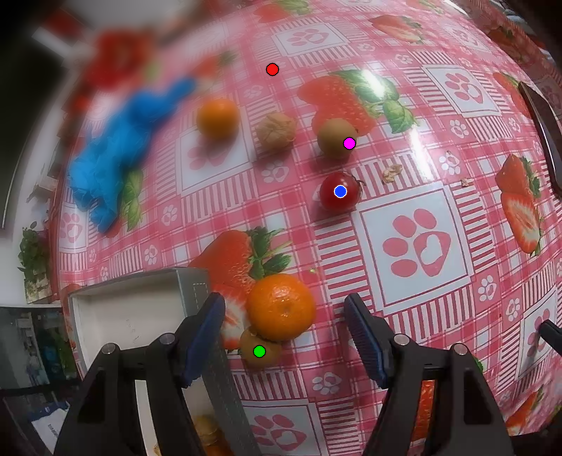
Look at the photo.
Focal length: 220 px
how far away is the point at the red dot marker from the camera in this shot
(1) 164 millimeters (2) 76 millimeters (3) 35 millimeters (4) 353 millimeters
1
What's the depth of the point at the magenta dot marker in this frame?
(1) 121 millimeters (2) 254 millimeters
1
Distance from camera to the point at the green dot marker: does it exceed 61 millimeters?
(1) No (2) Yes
2
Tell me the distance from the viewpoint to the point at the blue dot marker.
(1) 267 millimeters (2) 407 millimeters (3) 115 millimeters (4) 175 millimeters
3
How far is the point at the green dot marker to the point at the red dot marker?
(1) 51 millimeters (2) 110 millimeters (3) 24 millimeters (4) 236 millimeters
4
